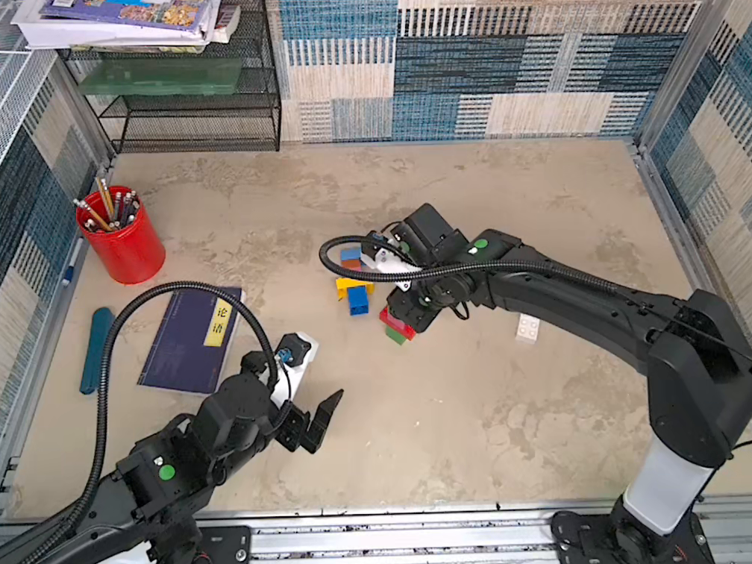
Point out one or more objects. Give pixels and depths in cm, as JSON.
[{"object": "red long lego brick", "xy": [410, 333], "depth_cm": 92.4}, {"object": "black wire shelf rack", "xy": [221, 98], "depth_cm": 117.5}, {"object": "red pencil cup", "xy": [113, 218], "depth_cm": 97.0}]
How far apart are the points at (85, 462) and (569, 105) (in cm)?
108.0
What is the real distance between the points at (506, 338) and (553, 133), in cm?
53.8
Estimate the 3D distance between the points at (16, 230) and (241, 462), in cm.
59.6
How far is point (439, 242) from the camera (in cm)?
69.2
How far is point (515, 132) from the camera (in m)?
1.261
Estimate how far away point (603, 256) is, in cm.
105.2
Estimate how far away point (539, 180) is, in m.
1.186
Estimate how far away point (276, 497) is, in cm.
79.8
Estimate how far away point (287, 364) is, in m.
0.664
